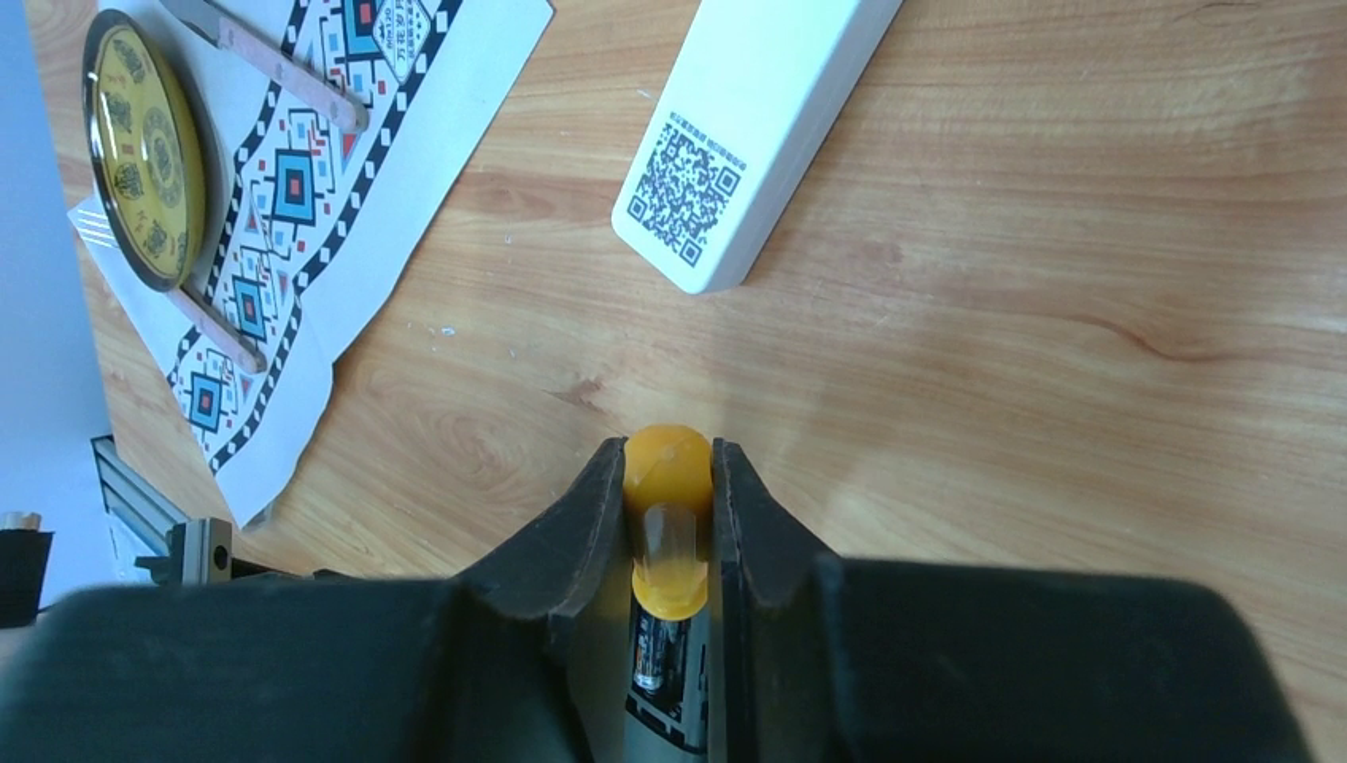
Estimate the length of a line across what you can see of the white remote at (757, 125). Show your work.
Real span: about 3.8 cm
Opposite edges: (670, 76), (812, 156)
Span in pixels = sqrt((812 - 670)^2 + (156 - 76)^2) = 163 px
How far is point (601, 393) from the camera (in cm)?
22.4
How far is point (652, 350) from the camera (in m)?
0.207
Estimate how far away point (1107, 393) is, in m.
0.136
